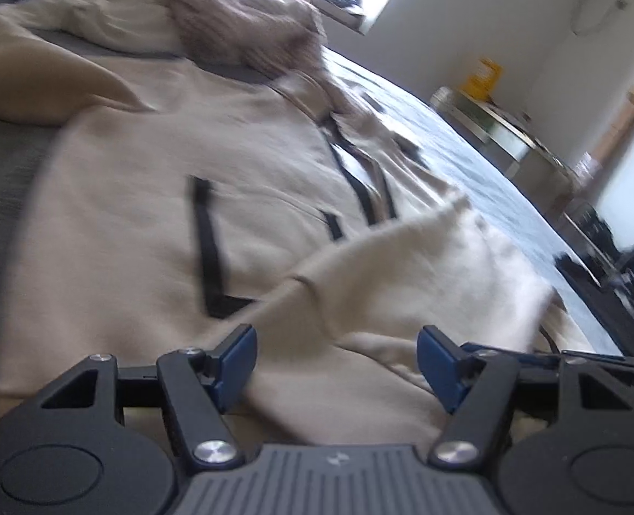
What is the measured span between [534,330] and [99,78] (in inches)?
15.21

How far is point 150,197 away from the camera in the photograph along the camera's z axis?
220mm

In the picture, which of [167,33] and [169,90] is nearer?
[169,90]

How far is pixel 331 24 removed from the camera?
202.0cm

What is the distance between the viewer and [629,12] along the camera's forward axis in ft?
5.438

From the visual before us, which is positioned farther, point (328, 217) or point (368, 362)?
point (328, 217)

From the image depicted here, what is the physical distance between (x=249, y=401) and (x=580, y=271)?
0.730 metres

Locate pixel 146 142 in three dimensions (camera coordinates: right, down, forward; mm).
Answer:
(-116, -76, 252)

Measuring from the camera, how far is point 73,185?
18.4 cm

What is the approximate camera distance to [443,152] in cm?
88.5

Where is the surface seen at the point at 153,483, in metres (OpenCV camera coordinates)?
(-0.026, 0.035, 0.053)

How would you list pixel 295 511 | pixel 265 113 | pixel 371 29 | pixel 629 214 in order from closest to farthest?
pixel 295 511
pixel 265 113
pixel 629 214
pixel 371 29

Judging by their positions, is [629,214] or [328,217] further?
[629,214]

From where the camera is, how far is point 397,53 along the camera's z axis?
2.147 meters

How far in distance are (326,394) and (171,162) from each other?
0.609ft

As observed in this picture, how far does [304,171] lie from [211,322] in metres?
0.208

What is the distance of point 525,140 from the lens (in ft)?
5.882

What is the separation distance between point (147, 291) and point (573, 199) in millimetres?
2251

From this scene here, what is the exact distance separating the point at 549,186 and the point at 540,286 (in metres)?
1.907

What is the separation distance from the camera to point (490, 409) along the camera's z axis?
0.071 metres

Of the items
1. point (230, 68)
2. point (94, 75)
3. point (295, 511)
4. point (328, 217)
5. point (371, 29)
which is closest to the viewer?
point (295, 511)

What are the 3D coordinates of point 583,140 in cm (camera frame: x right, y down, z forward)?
(153.1, -65.9, 191.9)

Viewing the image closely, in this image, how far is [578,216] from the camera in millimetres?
1783
